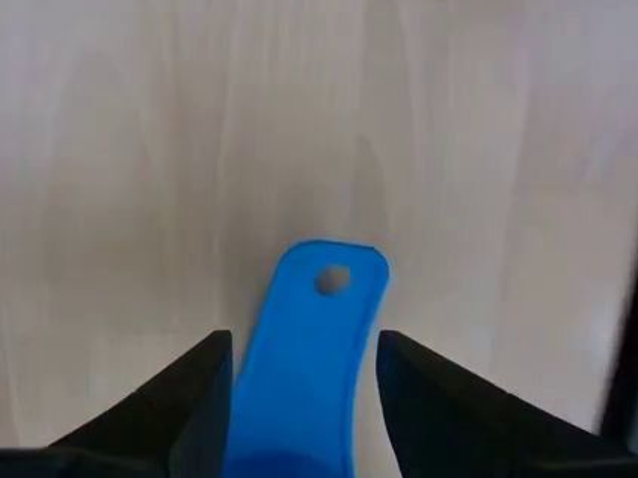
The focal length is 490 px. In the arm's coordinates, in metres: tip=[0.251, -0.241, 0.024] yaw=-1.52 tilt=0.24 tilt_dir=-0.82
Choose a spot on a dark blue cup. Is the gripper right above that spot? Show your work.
Dark blue cup: pixel (306, 379)
Spot straight below the gripper: (277, 315)
Error right in the picture ≈ 0.009 m
Error up in the picture ≈ -0.019 m
Picture right, in the arm's axes = (cos(yaw), sin(yaw)) = (cos(-1.52), sin(-1.52)) = (0.051, -0.999)
Picture up, in the arm's axes = (-sin(yaw), cos(yaw)) = (0.999, 0.051)
Move = error right · picture right + error up · picture up = 0.009 · (0.051, -0.999) + (-0.019) · (0.999, 0.051) = (-0.019, -0.010) m
Goal = tip + move = (0.251, -0.241) + (-0.019, -0.010) = (0.232, -0.251) m
Length of the move = √((-0.019)² + (-0.010)²) = 0.021 m
Lined up (within 0.02 m)? 0.021 ≥ 0.02, so no
